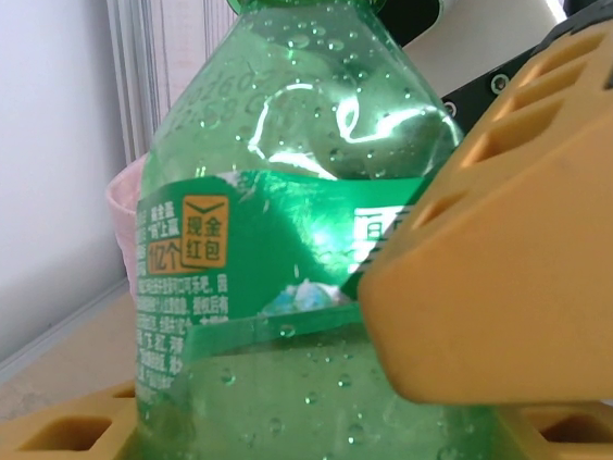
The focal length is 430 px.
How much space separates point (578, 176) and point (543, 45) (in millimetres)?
53

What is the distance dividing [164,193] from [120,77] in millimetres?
734

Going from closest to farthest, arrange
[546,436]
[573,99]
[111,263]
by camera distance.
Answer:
[573,99]
[546,436]
[111,263]

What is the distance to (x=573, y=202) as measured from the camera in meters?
0.041

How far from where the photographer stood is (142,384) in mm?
66

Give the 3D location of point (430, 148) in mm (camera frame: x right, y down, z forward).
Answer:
(19, -12, 63)

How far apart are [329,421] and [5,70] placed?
2.274ft

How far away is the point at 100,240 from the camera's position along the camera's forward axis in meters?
0.779

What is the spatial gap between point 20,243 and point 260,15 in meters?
0.690

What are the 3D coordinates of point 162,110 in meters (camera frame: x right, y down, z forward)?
(-0.242, -0.201, 0.714)

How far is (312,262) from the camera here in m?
0.055

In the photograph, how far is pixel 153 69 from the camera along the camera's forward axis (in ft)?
2.264

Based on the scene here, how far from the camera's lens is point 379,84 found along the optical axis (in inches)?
2.61

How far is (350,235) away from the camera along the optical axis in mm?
56

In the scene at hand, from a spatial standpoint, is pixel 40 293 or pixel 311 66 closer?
pixel 311 66

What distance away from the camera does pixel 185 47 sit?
0.663 m

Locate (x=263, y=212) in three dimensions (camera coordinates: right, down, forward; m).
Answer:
(-0.006, -0.002, 0.056)

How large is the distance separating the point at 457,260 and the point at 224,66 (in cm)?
5.2

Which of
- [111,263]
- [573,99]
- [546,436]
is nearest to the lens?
[573,99]

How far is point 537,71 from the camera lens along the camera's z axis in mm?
68

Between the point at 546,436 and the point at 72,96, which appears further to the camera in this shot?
the point at 72,96

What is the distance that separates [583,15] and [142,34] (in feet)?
2.377
